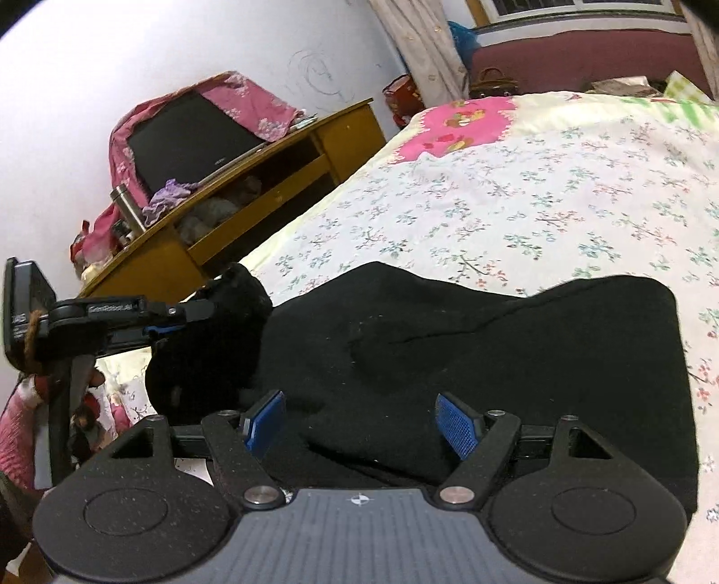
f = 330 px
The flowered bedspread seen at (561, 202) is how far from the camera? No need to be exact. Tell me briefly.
Estimated at 339mm.
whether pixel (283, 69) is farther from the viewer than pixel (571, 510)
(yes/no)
yes
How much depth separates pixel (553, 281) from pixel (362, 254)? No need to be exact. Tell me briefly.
Just about 181mm.
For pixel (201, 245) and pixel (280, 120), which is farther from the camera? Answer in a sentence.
The more distant is pixel (280, 120).
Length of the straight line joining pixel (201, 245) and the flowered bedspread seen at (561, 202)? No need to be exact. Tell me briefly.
Around 903mm, point to point.
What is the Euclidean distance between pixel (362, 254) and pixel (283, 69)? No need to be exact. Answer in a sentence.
It's about 1562mm.
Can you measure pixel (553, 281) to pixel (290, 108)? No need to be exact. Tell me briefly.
Around 1458mm.
